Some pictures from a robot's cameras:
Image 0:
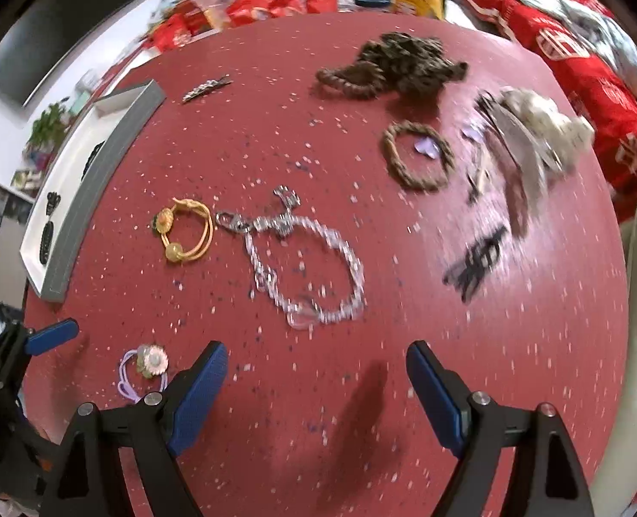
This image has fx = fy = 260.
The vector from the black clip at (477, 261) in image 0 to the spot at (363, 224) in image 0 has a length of 0.075 m.
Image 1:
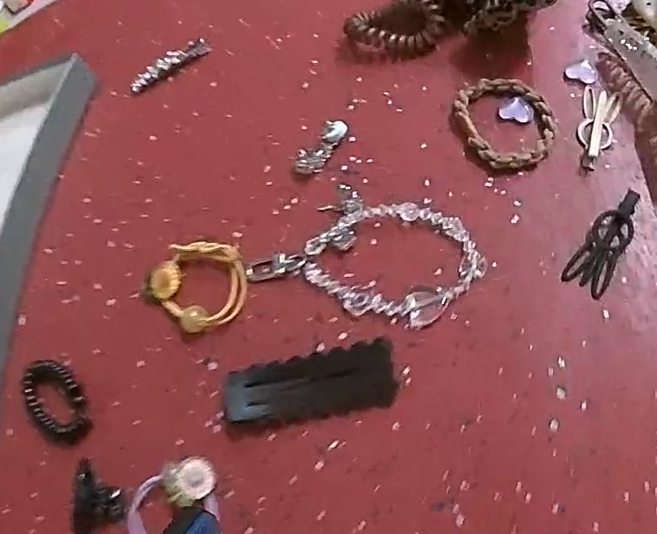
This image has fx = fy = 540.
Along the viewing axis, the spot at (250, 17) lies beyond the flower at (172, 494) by 0.130 m.
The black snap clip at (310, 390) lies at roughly 0.238 m from the camera.
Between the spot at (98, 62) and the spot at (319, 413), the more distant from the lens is the spot at (98, 62).
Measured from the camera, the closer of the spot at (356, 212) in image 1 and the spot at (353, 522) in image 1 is the spot at (353, 522) in image 1.
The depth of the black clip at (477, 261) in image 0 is 0.139 m.
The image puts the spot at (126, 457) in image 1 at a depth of 0.261 m.
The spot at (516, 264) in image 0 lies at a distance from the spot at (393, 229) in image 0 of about 0.087 m.
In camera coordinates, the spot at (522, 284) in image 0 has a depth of 0.132 m.
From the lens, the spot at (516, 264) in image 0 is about 0.136 m away.
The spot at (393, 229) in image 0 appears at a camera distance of 0.156 m.
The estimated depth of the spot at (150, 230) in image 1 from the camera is 0.308 m.
